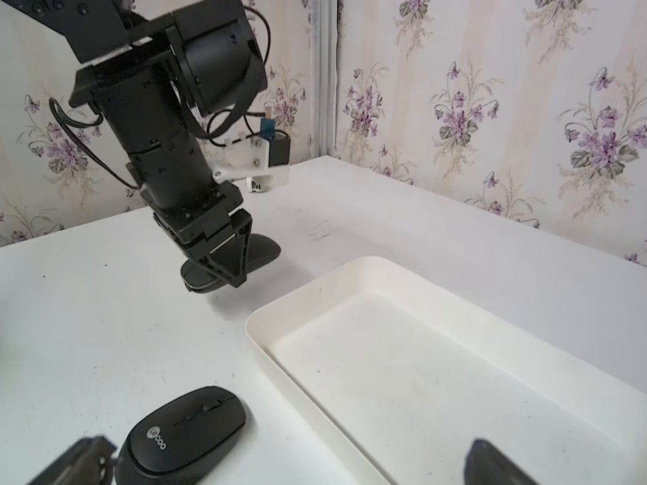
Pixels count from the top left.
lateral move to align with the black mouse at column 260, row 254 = 0.02 m to the left
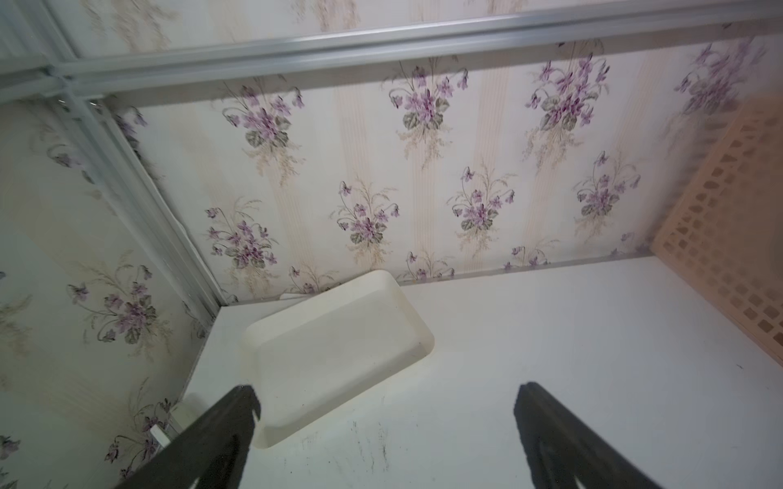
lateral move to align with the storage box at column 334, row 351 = 0.08 m to the left
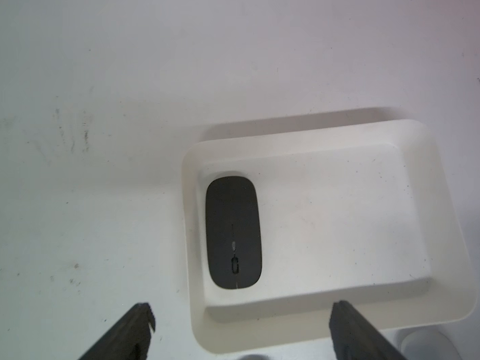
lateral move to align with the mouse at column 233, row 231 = 0.01 m to the left
